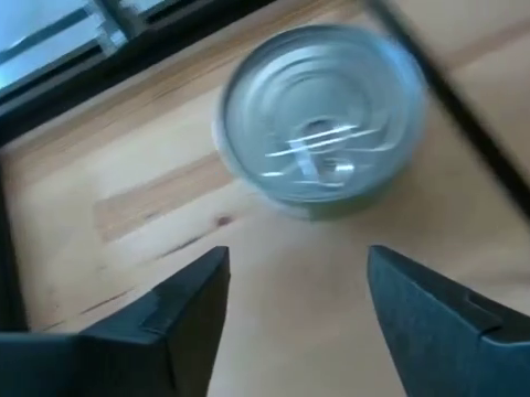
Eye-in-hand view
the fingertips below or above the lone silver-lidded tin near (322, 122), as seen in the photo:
below
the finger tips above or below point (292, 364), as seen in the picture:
above
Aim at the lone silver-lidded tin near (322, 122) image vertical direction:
up
